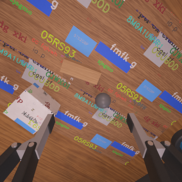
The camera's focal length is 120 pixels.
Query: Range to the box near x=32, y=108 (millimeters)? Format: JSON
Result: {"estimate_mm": 264}
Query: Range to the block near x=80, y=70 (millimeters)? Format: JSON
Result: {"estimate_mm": 255}
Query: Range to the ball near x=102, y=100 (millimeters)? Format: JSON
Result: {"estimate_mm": 272}
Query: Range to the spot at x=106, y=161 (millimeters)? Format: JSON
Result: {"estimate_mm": 409}
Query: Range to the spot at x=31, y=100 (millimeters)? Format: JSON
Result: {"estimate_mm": 256}
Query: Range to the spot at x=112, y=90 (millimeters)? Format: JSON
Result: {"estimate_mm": 304}
